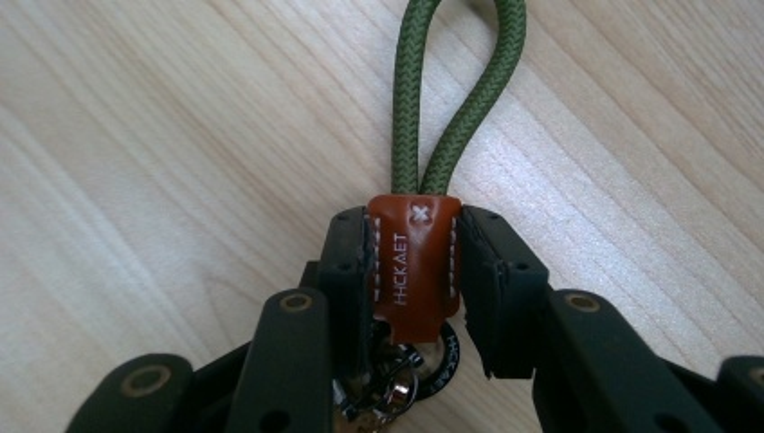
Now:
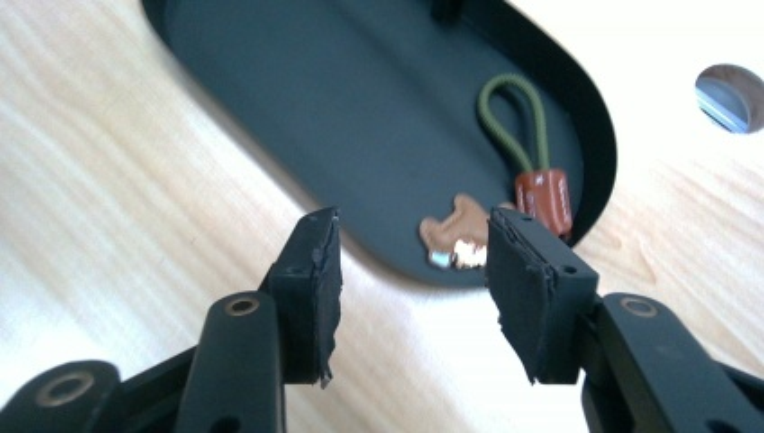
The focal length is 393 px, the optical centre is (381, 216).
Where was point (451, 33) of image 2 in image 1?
out of view
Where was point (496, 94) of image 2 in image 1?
out of view
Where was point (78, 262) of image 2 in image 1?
out of view
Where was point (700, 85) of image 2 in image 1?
out of view
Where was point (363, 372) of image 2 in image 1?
[682, 80]
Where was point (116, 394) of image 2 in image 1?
on the gripper
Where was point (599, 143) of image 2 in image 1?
out of view
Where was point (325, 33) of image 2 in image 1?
out of view
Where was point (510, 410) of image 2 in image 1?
out of view
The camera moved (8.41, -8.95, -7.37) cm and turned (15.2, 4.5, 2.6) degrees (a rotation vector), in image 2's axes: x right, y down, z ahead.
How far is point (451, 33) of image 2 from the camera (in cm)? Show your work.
In image 1: out of view, so can't triangulate
Depth ~ 24.8 cm
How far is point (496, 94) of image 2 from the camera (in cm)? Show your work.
In image 1: out of view, so can't triangulate
Depth ~ 23.7 cm
